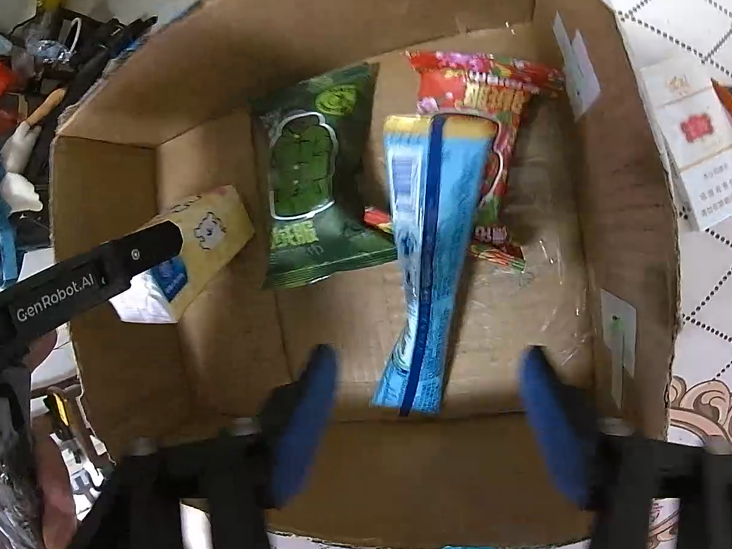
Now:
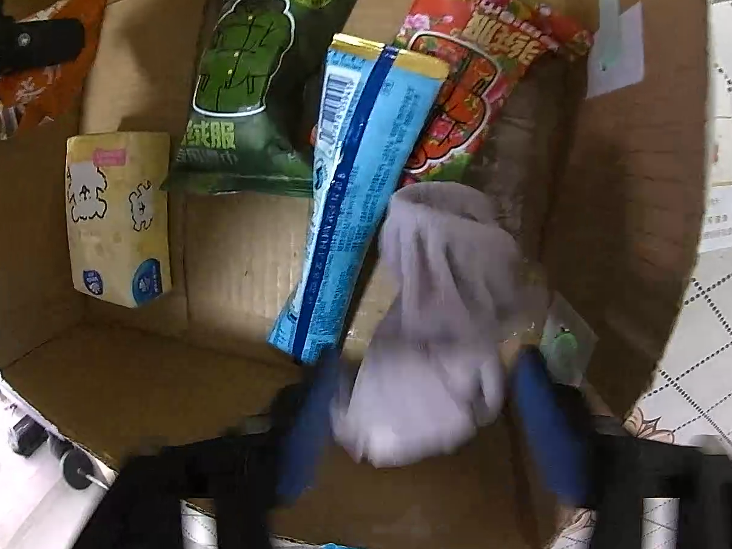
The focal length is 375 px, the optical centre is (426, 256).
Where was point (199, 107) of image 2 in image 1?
[279, 216]
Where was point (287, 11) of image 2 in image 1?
[323, 123]
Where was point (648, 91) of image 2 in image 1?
[607, 105]
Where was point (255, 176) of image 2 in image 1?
[340, 260]
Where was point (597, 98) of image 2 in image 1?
[581, 121]
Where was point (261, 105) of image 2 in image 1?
[330, 201]
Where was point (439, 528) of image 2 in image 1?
[545, 516]
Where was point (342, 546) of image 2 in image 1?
[458, 548]
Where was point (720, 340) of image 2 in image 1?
out of view
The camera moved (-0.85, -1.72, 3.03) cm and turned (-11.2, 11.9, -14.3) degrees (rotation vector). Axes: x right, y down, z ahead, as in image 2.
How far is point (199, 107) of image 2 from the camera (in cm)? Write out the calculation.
Match in image 1: (279, 216)
Lens distortion: too large to triangulate
Estimated depth: about 12.7 cm
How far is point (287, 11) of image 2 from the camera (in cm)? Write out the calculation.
Match in image 1: (323, 123)
Lens distortion: too large to triangulate
Estimated depth: about 12.4 cm
